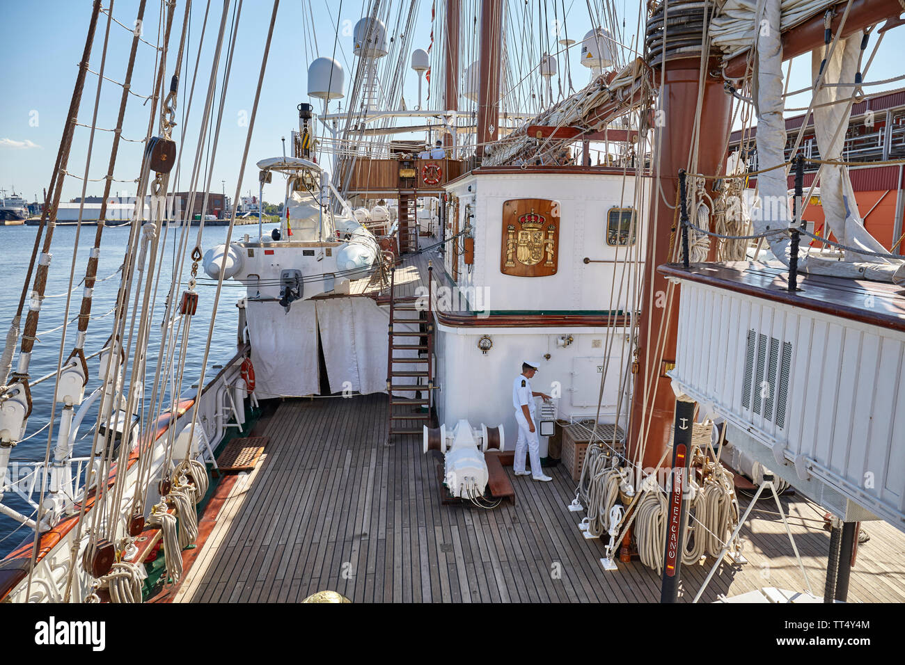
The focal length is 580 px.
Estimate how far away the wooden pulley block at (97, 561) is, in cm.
402.3
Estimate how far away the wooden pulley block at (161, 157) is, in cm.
393.8
